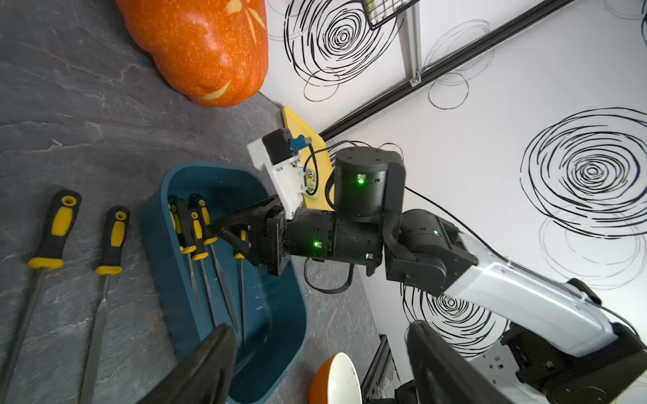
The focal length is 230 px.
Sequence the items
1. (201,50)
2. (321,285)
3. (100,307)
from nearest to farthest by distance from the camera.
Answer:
(100,307) < (201,50) < (321,285)

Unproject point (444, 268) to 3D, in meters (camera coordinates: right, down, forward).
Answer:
(0.121, 0.059, 0.220)

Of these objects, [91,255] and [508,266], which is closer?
[91,255]

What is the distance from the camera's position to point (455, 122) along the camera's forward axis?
74.2 cm

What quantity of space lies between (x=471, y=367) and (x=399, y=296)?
0.78 metres

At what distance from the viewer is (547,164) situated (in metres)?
0.63

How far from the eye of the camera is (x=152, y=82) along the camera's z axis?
316 millimetres

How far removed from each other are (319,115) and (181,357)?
763 mm

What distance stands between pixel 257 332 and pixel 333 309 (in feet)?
0.83

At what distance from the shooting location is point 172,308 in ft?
0.70

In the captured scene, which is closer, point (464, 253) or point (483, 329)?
point (464, 253)

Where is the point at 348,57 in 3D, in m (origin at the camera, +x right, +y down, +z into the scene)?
(0.080, -0.393, 0.644)

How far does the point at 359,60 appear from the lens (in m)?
0.67

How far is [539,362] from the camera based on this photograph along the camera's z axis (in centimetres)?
29.3

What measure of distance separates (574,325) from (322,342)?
0.37 m

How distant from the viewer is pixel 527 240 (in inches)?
25.08

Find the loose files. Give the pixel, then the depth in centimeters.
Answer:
(56, 231), 17.7 centimeters

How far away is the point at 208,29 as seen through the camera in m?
0.26
